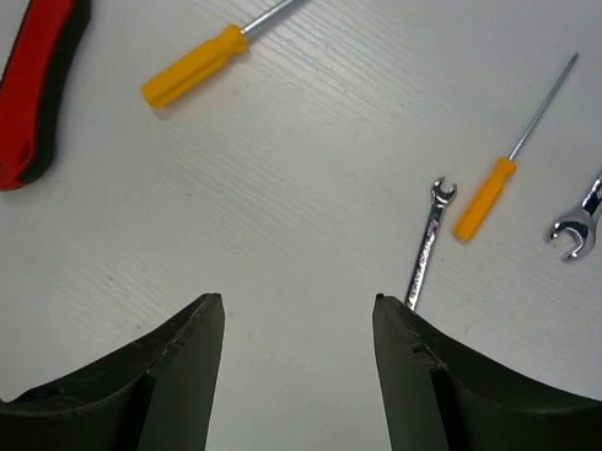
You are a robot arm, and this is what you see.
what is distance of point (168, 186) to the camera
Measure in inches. approximately 11.6 in
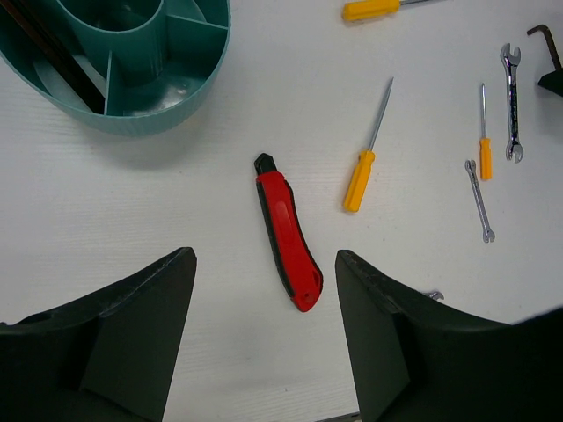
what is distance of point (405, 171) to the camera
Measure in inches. approximately 15.4 in
